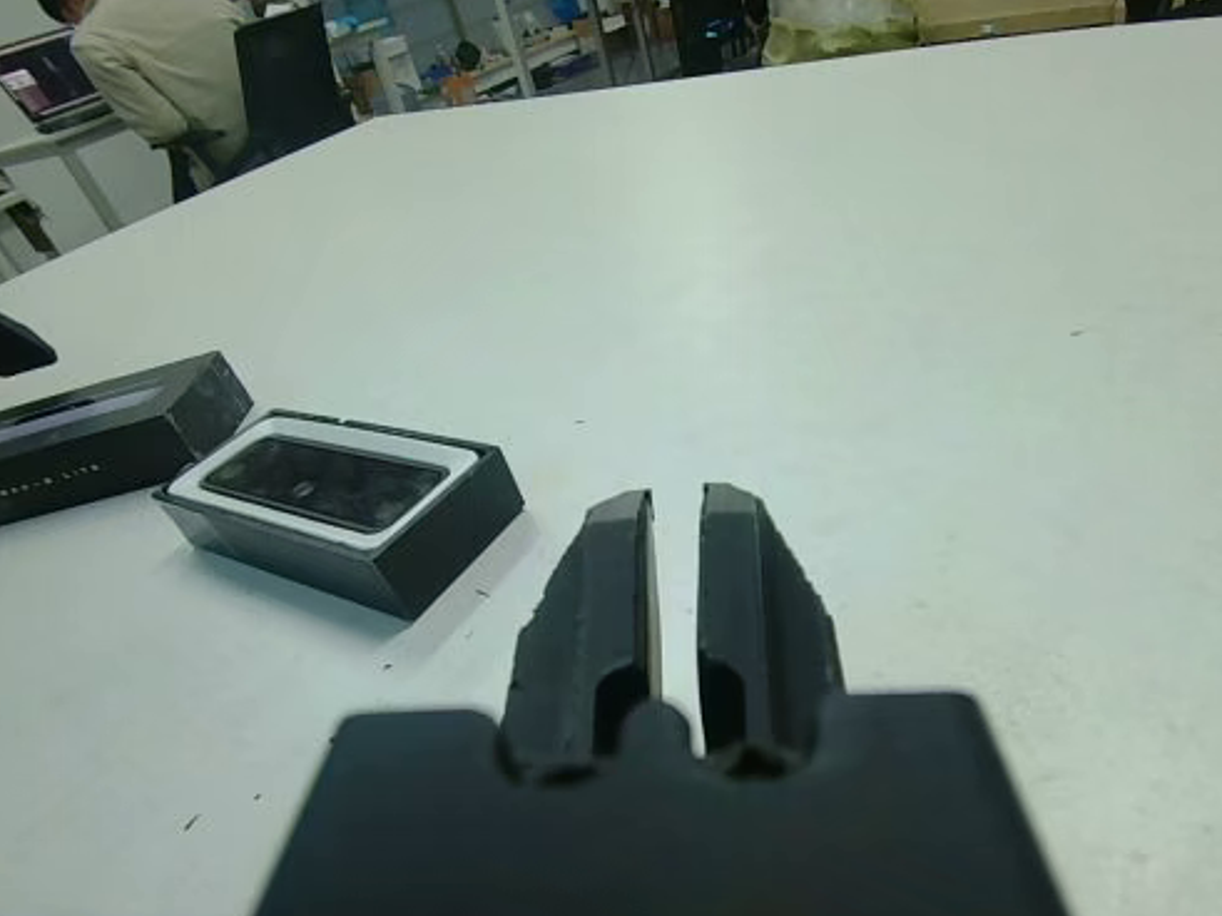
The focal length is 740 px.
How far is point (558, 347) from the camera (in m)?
0.295
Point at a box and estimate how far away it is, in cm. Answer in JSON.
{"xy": [90, 444], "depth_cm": 26.6}
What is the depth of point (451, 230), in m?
0.454
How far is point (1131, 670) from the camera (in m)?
0.134
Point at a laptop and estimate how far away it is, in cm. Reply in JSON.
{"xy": [36, 70], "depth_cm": 228.1}
